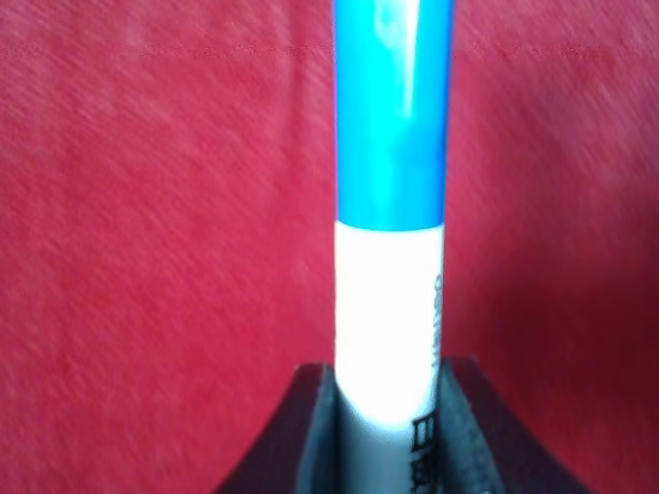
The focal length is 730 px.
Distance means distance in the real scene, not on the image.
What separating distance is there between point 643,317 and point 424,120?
0.600ft

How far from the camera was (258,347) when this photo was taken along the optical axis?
24.9 centimetres

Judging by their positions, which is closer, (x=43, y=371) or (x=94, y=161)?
(x=94, y=161)

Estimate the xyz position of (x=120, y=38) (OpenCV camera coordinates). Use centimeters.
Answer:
(-6.2, -6.2, 22.0)

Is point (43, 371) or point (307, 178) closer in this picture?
point (307, 178)

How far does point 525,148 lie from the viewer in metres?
0.228

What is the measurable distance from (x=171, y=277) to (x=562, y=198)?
13.0 cm

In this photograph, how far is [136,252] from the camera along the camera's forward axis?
0.787 ft

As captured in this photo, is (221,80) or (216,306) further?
(216,306)

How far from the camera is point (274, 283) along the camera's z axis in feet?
0.796

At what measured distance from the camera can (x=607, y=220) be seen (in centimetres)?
23.5

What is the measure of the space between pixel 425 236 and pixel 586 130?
5.90 inches

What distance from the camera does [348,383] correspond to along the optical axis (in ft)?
0.343

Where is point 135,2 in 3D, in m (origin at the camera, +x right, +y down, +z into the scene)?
(-0.057, -0.072, 0.217)

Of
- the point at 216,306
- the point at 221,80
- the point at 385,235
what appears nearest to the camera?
the point at 385,235

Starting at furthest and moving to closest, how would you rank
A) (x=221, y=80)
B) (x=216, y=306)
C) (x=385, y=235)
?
(x=216, y=306), (x=221, y=80), (x=385, y=235)

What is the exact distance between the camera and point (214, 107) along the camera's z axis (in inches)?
8.89

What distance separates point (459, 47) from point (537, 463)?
0.166m

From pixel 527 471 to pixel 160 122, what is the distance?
0.587 ft

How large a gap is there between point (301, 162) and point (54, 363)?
109mm

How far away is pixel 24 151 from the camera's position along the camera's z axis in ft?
0.757

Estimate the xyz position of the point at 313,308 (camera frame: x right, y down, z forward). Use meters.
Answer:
(-0.005, 0.021, 0.245)

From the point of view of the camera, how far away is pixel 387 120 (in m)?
0.092
